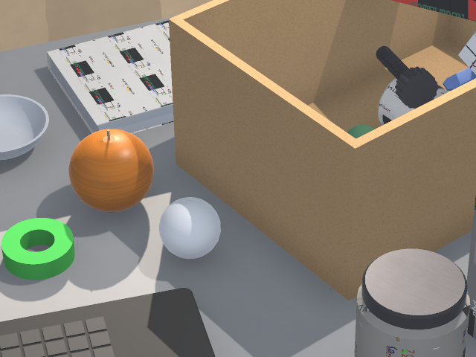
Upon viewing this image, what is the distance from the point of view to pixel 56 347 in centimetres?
129.4

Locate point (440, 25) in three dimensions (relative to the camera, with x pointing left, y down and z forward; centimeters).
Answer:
(-22.3, -16.8, 166.7)

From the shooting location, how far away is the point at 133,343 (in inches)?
51.12

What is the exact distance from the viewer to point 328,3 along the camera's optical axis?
5.018ft

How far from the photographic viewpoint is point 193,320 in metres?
1.319

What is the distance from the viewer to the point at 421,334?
1159 mm

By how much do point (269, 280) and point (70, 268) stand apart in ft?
0.604

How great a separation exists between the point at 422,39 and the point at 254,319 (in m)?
0.463

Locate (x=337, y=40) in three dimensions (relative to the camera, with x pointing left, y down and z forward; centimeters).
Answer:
(-10.3, -14.3, 156.7)

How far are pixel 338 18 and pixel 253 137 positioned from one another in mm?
236

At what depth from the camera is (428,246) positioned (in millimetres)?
1395

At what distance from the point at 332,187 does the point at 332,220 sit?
0.036m

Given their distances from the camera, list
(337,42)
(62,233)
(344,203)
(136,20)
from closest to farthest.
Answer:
(344,203), (62,233), (337,42), (136,20)

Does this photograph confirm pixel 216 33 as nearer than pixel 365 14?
Yes

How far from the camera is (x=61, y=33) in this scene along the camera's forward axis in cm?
190.5

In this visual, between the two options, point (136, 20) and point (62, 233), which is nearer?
point (62, 233)

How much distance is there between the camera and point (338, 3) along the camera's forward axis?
1.540 m

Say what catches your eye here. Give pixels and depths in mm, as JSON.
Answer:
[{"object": "bolt", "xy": [408, 81], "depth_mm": 1453}]
